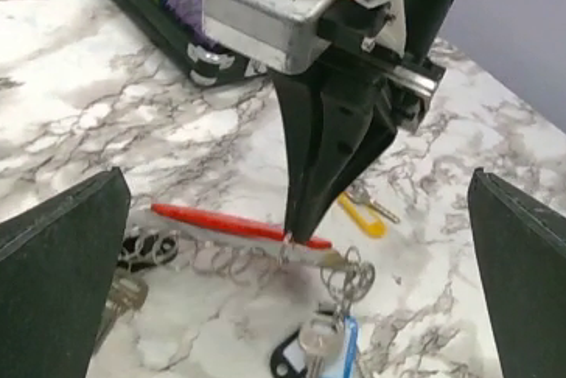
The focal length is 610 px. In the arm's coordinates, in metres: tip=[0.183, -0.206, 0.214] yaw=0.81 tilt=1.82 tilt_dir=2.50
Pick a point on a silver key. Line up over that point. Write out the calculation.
Silver key: pixel (321, 338)
Where the gripper would land: below the image
Error right in the image ≈ 0.082 m
Error up in the image ≈ 0.098 m
Image right, in the arm's axes = (cos(yaw), sin(yaw)) = (cos(0.81), sin(0.81)) = (0.689, 0.724)
Image up, in the arm's axes = (-sin(yaw), cos(yaw)) = (-0.724, 0.689)
Move = error right × image right + error up × image up = 0.082 × (0.689, 0.724) + 0.098 × (-0.724, 0.689) = (-0.014, 0.127) m
New position = tip + move = (0.183, -0.206) + (-0.014, 0.127) = (0.169, -0.079) m
Distance to move = √((-0.014)² + 0.127²) = 0.128 m
Already lined up (within 0.02 m)? 0.128 ≥ 0.02, so no
